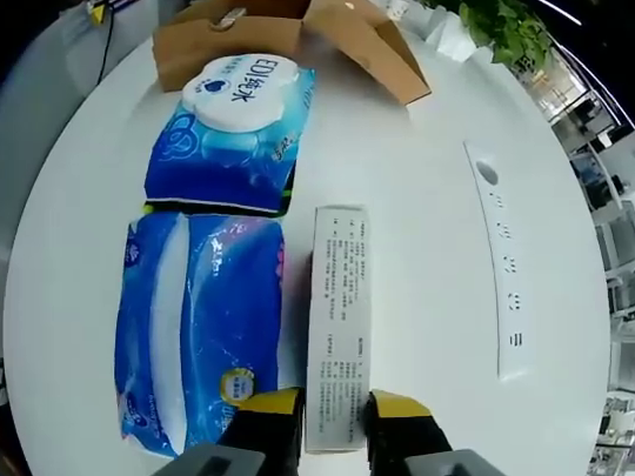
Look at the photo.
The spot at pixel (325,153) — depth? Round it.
about 22 cm

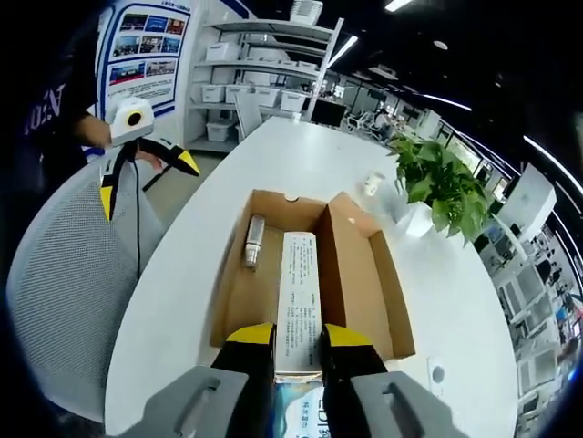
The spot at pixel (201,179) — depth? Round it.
about 177 cm

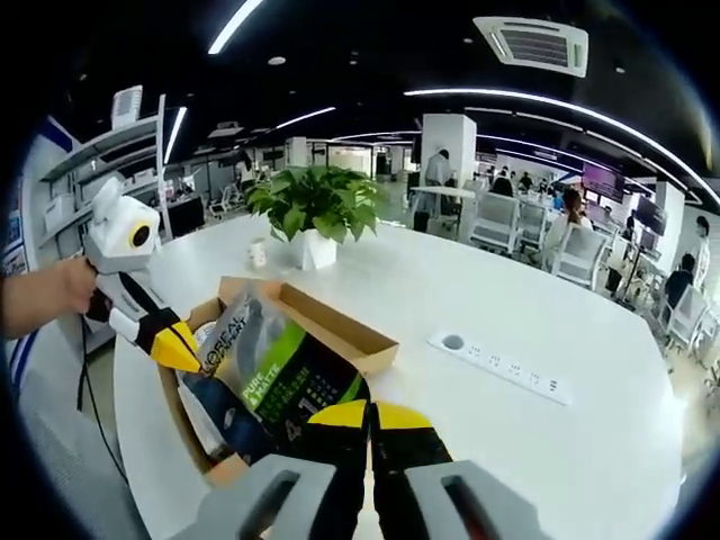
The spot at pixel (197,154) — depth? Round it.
about 435 cm

